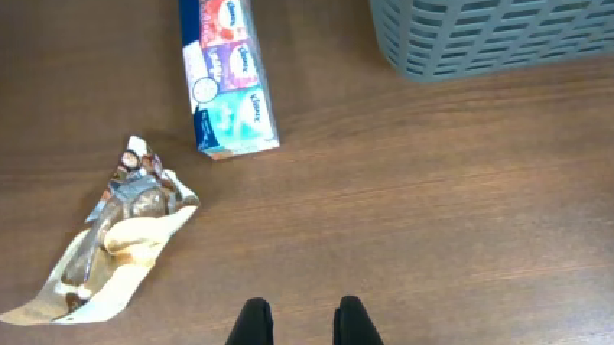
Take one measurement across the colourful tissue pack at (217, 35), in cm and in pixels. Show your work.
Physical size ≈ 7.3 cm
Endpoints: (182, 42), (253, 28)
Size in pixels = √((253 - 182)² + (42 - 28)²) = 72 px
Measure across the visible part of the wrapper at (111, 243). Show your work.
Physical size ≈ 17.6 cm
Endpoints: (52, 322), (168, 169)
Size in pixels = √((168 - 52)² + (322 - 169)²) = 192 px
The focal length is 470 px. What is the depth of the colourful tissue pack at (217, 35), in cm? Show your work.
Distance = focal length · physical size / size in pixels = 470 · 7.3 / 72 = 47.7 cm
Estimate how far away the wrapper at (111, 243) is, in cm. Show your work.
Distance = focal length · physical size / size in pixels = 470 · 17.6 / 192 = 43.1 cm
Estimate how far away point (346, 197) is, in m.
0.483
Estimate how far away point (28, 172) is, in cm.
51.2
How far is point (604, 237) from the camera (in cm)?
45.7
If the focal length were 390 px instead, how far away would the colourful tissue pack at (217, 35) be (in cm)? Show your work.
Distance = focal length · physical size / size in pixels = 390 · 7.3 / 72 = 39.5 cm
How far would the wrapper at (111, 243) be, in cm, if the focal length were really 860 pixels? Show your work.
Distance = focal length · physical size / size in pixels = 860 · 17.6 / 192 = 78.8 cm
